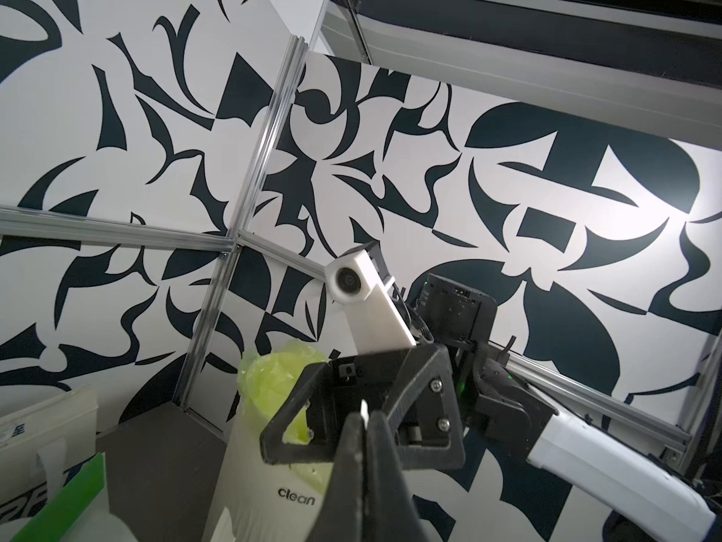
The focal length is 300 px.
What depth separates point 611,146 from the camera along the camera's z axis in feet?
1.914

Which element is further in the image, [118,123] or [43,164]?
[118,123]

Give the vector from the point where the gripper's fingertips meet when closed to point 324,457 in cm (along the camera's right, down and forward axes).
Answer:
(-2.5, 7.1, 11.3)

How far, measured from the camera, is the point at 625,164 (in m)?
0.577

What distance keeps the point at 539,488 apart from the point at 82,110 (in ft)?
3.290

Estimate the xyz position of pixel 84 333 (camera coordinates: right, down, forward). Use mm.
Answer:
(-512, 107, 562)

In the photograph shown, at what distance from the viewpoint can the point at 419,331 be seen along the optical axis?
0.899ft

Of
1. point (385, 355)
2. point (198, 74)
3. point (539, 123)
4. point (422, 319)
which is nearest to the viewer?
point (385, 355)

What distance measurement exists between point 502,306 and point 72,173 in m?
0.784

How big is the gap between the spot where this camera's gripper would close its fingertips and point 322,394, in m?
0.137

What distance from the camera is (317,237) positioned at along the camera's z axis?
0.751 metres

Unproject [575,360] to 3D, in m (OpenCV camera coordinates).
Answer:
(0.421, 0.164, 0.600)

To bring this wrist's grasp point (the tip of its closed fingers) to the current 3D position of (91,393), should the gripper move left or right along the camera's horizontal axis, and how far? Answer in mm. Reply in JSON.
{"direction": "left", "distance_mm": 336}

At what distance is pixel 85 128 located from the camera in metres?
0.443

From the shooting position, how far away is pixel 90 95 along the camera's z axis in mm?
434

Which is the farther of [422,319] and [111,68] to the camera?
[111,68]

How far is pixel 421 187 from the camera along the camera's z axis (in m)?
0.683

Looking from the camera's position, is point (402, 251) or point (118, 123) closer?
point (118, 123)

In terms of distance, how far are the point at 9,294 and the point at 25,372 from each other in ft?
0.459

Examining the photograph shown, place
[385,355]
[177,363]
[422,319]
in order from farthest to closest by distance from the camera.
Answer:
[177,363] > [422,319] > [385,355]

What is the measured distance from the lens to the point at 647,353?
0.567m

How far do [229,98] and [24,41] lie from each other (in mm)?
326

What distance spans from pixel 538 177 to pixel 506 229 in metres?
0.115

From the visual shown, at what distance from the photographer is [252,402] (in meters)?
0.419

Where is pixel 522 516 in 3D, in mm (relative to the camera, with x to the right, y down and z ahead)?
(327, 462, 626)

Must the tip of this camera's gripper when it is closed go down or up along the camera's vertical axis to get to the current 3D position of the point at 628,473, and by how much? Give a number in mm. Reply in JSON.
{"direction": "down", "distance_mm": 125}

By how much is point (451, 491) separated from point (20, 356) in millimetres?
820
